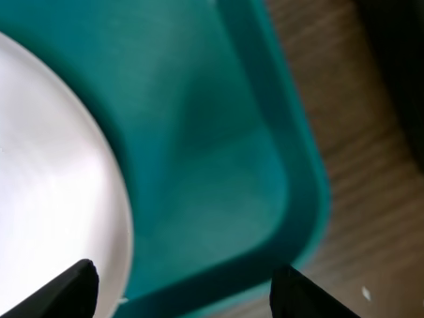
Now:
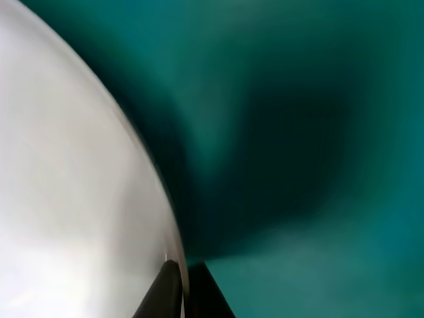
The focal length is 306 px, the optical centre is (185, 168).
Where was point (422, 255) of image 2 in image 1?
[240, 168]
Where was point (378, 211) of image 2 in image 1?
[207, 144]
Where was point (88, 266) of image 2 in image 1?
[22, 223]
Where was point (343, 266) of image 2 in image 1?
[198, 186]
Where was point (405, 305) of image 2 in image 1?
[240, 205]
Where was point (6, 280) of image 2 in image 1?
out of view
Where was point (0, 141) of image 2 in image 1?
out of view
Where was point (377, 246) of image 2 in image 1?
[213, 167]
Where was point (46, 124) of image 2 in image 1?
out of view
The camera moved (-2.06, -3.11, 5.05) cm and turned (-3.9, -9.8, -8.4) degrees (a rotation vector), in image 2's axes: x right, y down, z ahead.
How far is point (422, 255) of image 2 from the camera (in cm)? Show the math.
In image 1: (240, 168)
Lens distortion: small
Corrected for the turn = (240, 168) rotated by (3.9, 9.8, 8.4) degrees = (297, 159)
Shift in x = 297 - 422 = -125 px
Pixels from centre = 297 - 185 = 112 px
Depth = (focal length * move right - pixels from centre * move ahead) / shift = (306 * (-2.06) - 112 * 5.05) / (-125) = (-630.36 - 565.6) / (-125) = -1195.96 / (-125) = 9.6 cm
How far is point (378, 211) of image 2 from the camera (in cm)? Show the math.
In image 1: (207, 144)
Lens distortion: small
Corrected for the turn = (207, 144) rotated by (3.9, 9.8, 8.4) degrees = (266, 129)
Shift in x = 266 - 378 = -112 px
Pixels from centre = 266 - 185 = 81 px
Depth = (focal length * move right - pixels from centre * move ahead) / shift = (306 * (-2.06) - 81 * 5.05) / (-112) = (-630.36 - 409.05) / (-112) = -1039.41 / (-112) = 9.3 cm
